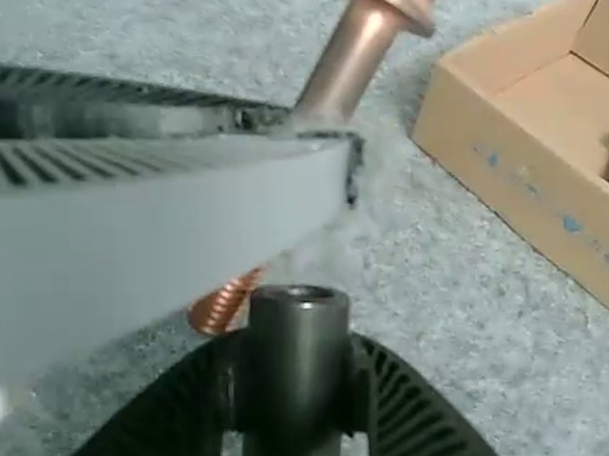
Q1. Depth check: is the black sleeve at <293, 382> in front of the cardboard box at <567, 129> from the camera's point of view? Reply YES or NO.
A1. YES

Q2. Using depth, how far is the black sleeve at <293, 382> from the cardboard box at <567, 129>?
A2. 28.4 centimetres

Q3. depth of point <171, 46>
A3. 34.4 centimetres

